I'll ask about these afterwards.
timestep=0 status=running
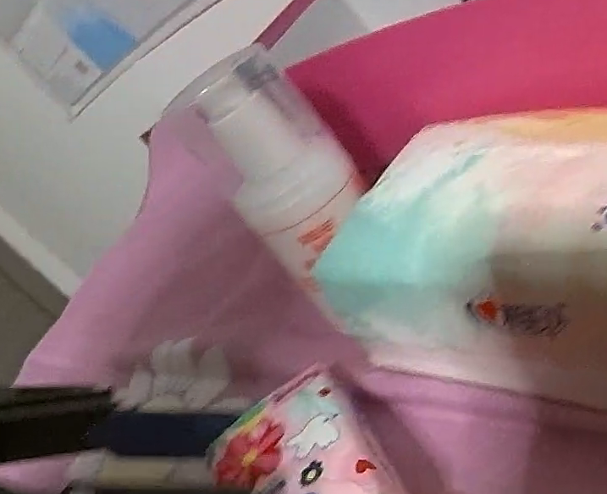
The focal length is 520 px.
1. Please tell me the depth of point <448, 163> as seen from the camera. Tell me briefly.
Roughly 0.154 m.
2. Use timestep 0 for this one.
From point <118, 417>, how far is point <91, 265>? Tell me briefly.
Best guess: 1.207 m.
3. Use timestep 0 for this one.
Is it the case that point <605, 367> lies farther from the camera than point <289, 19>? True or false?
False
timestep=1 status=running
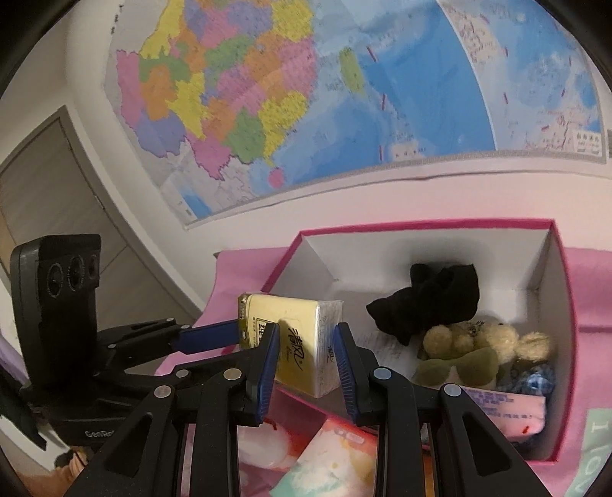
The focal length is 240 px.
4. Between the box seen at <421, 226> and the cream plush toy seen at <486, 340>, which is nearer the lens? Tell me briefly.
I'd say the cream plush toy.
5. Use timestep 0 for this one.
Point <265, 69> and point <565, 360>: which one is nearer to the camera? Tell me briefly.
point <565, 360>
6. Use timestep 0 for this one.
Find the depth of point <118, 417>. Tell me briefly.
It's roughly 0.173 m from the lens.
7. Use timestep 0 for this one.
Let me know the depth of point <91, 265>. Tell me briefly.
It's roughly 1.281 m from the lens.
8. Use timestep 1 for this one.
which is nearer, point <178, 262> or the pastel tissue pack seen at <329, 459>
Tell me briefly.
The nearer one is the pastel tissue pack seen at <329, 459>.
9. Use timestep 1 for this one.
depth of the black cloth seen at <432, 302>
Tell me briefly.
Depth: 0.168 m.
